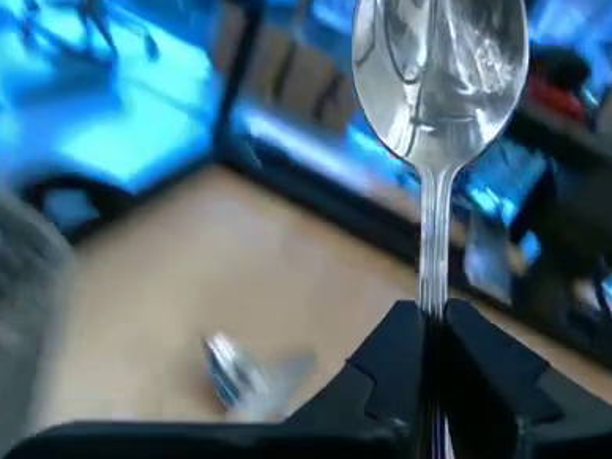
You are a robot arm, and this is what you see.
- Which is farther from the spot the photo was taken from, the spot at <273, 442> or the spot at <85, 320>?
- the spot at <85, 320>
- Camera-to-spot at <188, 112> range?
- 266.8 centimetres
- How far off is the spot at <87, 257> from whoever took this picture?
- 38.0 centimetres
